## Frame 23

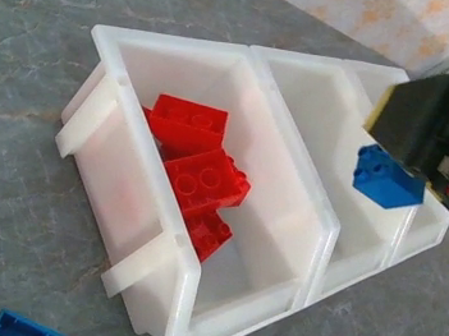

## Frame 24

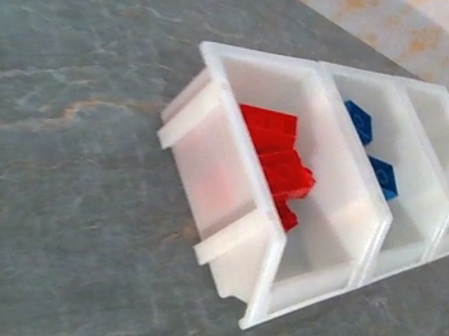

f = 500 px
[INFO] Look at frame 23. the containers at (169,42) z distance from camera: 30.2 centimetres.
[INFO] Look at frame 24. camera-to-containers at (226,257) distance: 33.0 centimetres.
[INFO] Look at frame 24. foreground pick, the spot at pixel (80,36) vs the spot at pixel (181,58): The spot at pixel (80,36).
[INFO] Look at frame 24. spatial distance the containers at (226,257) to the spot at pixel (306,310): 10.1 centimetres.
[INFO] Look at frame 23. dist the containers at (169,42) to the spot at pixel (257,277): 16.9 centimetres.
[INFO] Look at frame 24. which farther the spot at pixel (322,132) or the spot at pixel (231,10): The spot at pixel (231,10).
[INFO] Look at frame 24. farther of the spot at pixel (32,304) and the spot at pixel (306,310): The spot at pixel (306,310).
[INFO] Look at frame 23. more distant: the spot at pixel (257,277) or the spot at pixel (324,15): The spot at pixel (324,15).
